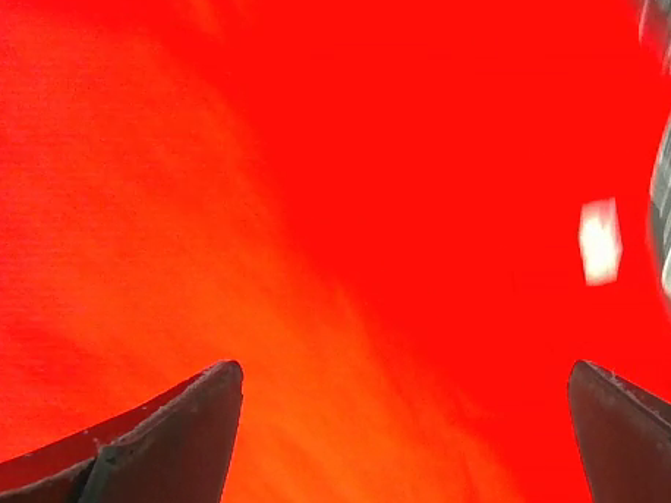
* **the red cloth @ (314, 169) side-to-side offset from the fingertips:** 4.7 cm left.
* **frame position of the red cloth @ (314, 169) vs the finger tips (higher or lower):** Higher.
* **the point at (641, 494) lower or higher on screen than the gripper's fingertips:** Lower.
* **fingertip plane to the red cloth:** 16.1 cm.
